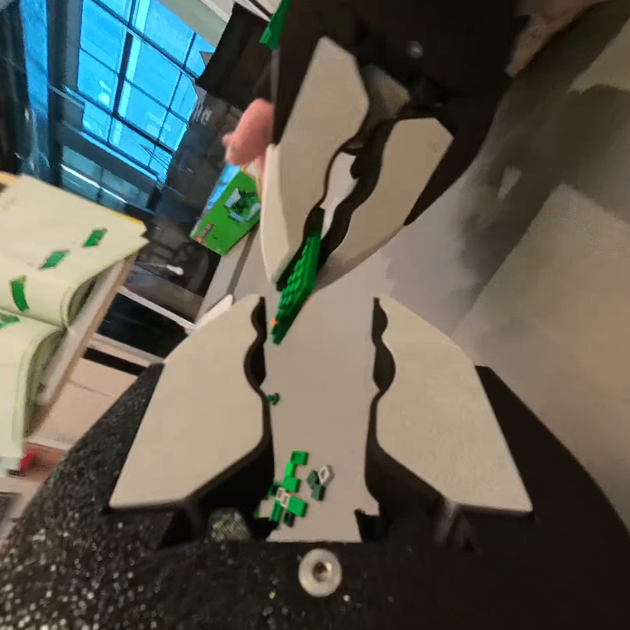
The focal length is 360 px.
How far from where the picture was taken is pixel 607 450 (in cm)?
10.8

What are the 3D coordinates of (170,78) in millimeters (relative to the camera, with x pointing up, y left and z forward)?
(2864, 1758, 4418)

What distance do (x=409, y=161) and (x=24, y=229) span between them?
1.740 feet

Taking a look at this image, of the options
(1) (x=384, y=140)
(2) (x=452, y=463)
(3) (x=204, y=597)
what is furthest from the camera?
(1) (x=384, y=140)

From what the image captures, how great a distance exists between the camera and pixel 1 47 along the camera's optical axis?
3.55 m

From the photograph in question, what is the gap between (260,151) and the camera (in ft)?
0.50

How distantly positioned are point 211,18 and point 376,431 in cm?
491.3

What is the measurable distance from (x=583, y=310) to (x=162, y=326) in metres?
4.29

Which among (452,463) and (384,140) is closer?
(452,463)

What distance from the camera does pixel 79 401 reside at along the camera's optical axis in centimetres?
329.1

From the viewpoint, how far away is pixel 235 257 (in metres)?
0.67

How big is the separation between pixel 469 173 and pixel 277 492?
0.774ft

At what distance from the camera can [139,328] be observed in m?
3.85

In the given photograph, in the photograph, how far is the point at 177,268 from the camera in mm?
3705

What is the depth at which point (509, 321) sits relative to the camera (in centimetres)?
15.4

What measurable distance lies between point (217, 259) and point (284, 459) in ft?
11.37

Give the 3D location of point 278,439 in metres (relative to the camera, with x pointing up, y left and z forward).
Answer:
(-0.094, 0.028, 0.265)

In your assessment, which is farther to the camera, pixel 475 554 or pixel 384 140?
pixel 384 140

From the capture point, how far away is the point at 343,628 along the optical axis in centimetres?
4.3

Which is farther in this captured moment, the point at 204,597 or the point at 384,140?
the point at 384,140

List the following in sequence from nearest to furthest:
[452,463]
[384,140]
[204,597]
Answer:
1. [204,597]
2. [452,463]
3. [384,140]

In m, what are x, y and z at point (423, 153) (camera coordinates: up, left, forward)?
(0.067, -0.045, 0.150)
